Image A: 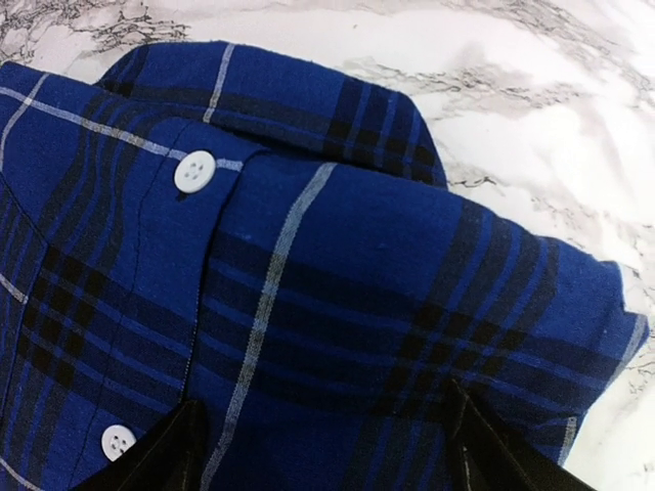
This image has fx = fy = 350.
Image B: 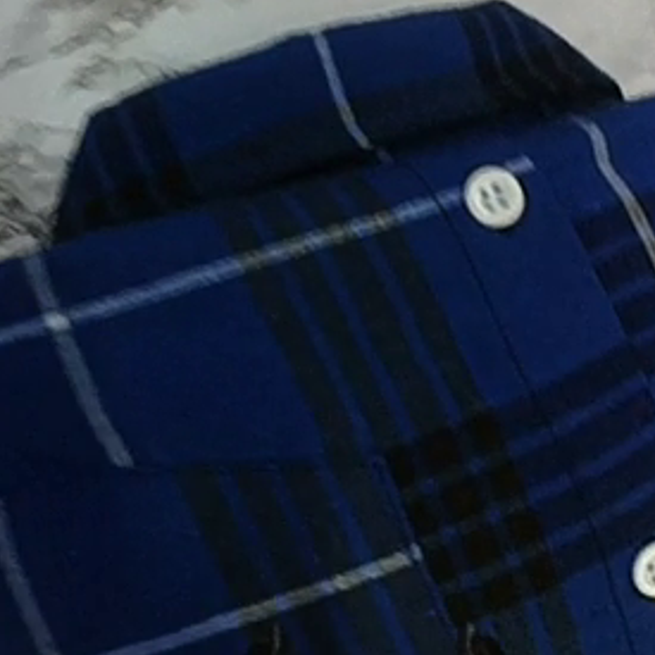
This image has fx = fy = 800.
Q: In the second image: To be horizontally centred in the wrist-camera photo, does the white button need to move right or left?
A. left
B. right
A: A. left
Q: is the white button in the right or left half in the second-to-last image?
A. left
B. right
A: A. left
